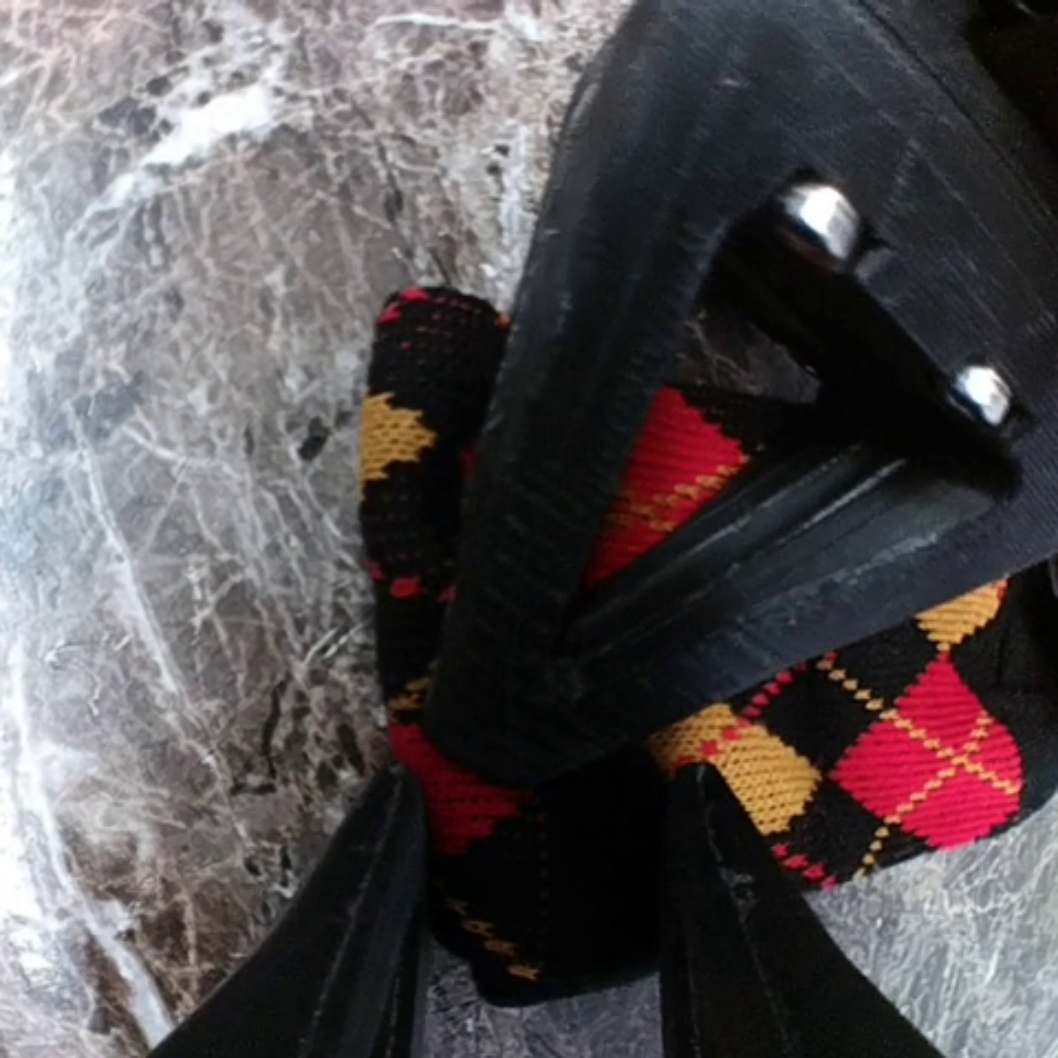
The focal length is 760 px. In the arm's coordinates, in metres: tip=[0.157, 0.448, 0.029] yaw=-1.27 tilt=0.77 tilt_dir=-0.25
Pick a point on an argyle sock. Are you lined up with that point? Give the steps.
Argyle sock: at (911, 750)
Spot straight below the gripper: (545, 799)
Offset right in the picture ~ 0.069 m
Offset up in the picture ~ -0.006 m (measured parallel to the ground, though from here the point appears above the landing spot)
Picture right, in the arm's axes = (cos(yaw), sin(yaw)) = (cos(-1.27), sin(-1.27)) = (0.296, -0.955)
Picture up, in the arm's axes = (-sin(yaw), cos(yaw)) = (0.955, 0.296)
Move = offset right * picture right + offset up * picture up = 0.069 * (0.296, -0.955) + (-0.006) * (0.955, 0.296) = (0.015, -0.068) m
Target = tip + move = (0.157, 0.448) + (0.015, -0.068) = (0.172, 0.380) m
Distance to move = sqrt(0.015**2 + (-0.068)**2) = 0.070 m
Lined up (within 0.02 m)? 0.070 >= 0.02, so no
